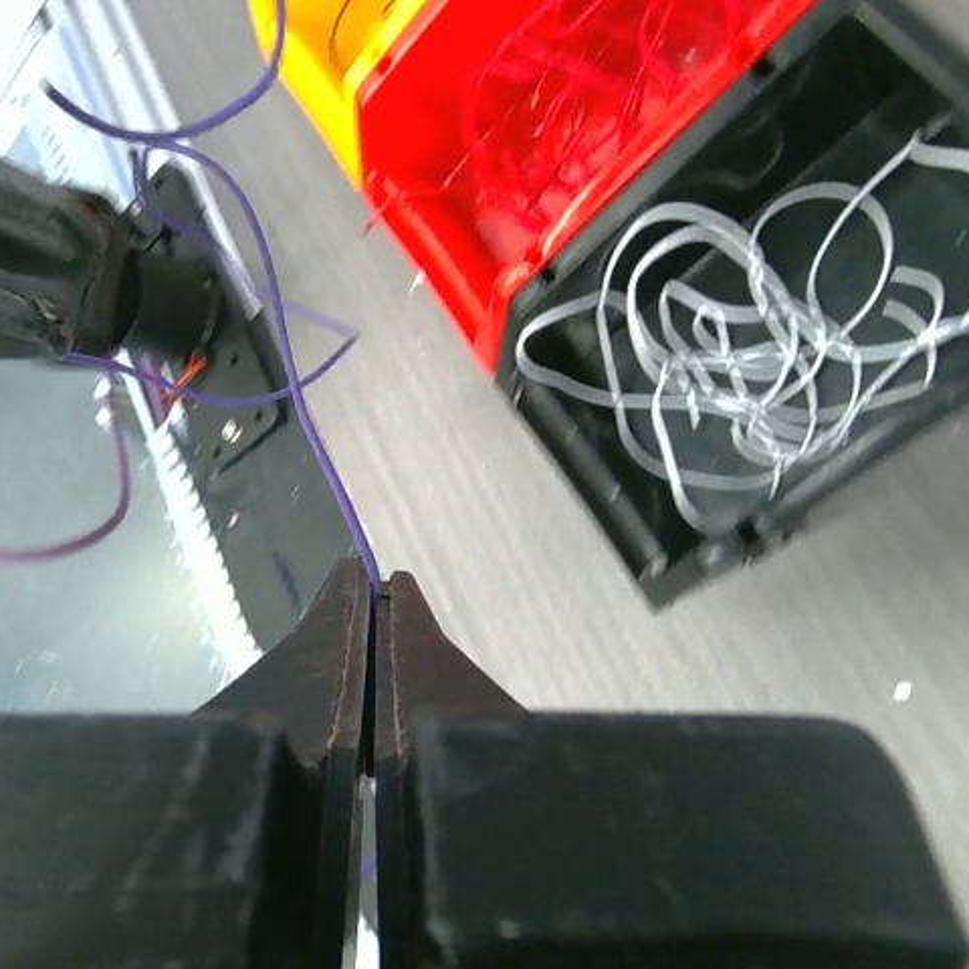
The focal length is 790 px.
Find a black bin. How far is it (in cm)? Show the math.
Position in the image: (863, 81)
Endpoints: (682, 135), (900, 446)
Span in pixels = sqrt((900 - 682)^2 + (446 - 135)^2) = 380 px
Actual span ≈ 11.8 cm
Distance from the camera = focal length * actual span / span in pixels = 790 * 11.8 / 380 = 24.5 cm
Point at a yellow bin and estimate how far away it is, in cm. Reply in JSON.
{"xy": [338, 39], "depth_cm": 41.9}
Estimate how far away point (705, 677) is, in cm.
32.4
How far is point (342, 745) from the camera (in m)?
0.067
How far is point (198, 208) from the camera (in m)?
0.494
